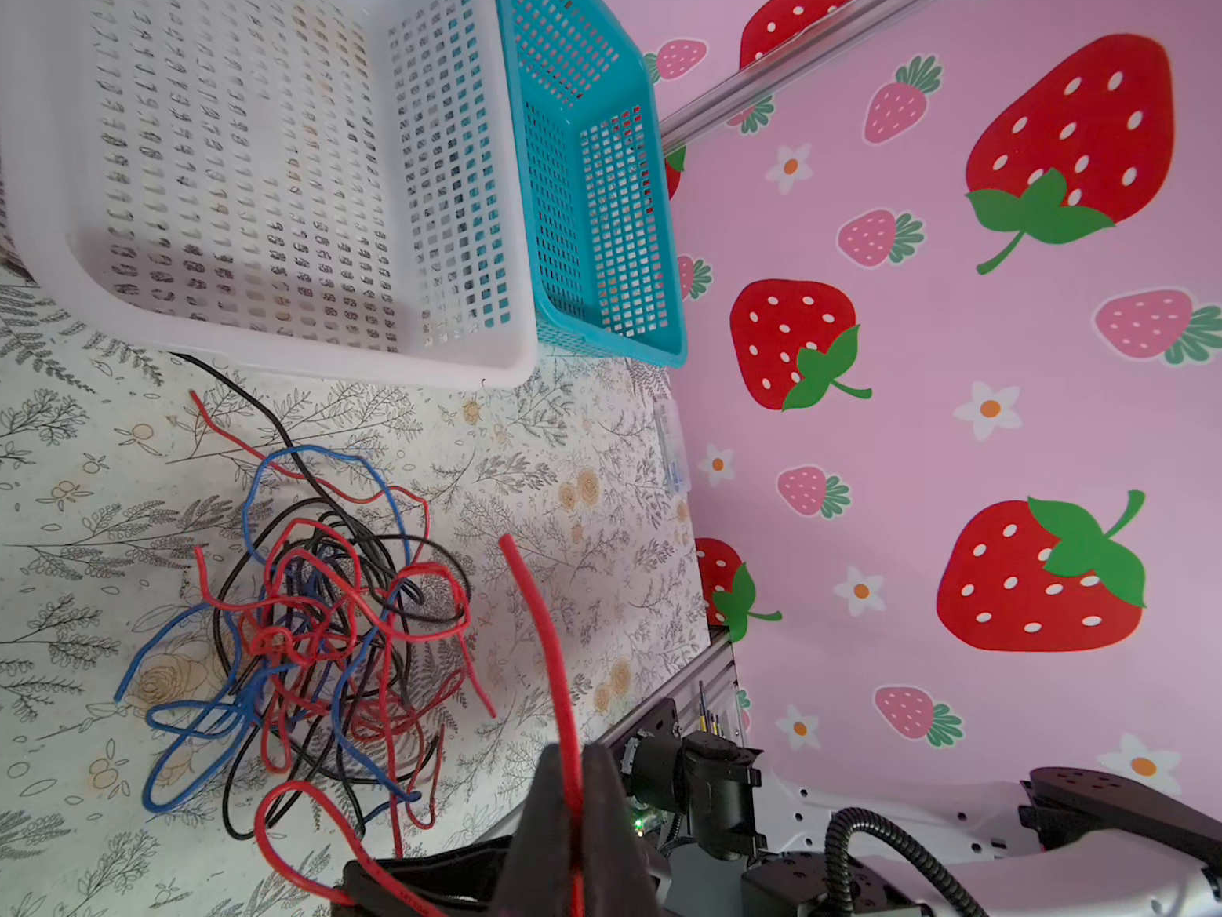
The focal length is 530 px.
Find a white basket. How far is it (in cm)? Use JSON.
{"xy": [261, 169], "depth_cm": 34.3}
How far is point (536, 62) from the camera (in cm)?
57.1
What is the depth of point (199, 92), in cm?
31.9
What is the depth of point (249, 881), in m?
0.290
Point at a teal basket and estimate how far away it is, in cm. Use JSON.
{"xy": [606, 278], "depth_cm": 63.4}
